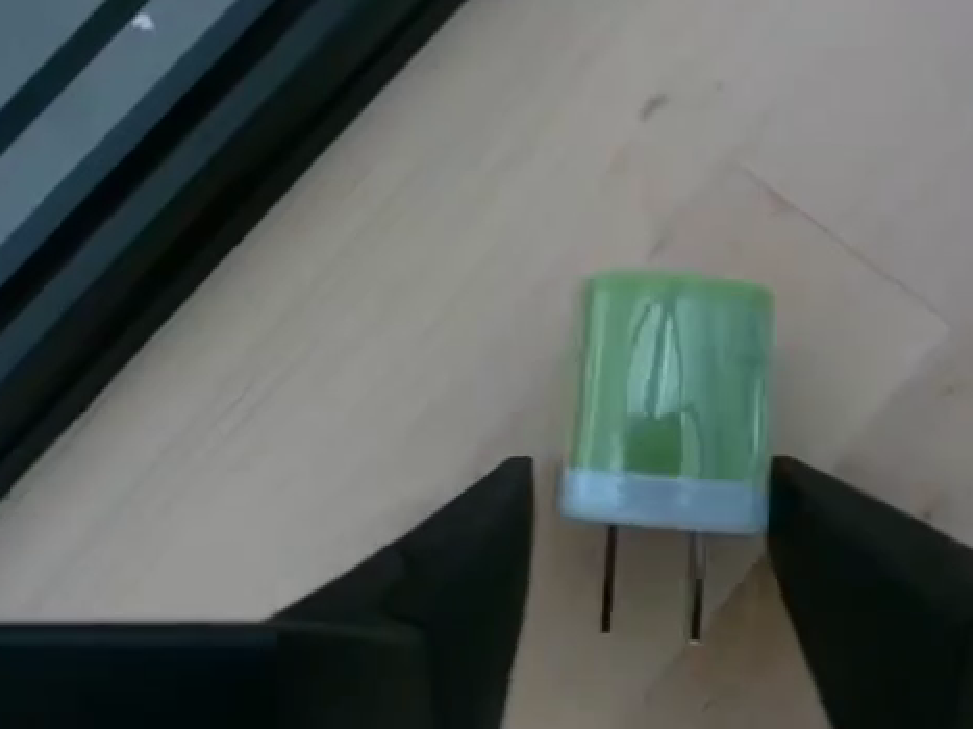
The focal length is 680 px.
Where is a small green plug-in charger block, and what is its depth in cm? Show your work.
Position in the image: (671, 403)
Opposite edges: (569, 444), (768, 466)
Size in the image = √((768 - 569)² + (466 - 444)²) = 200 px
Physical size ≈ 2.8 cm
Depth = focal length · physical size / size in the image = 680 · 2.8 / 200 = 9.5 cm
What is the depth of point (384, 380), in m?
0.124
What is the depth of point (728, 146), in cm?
12.4
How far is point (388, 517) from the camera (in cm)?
11.9
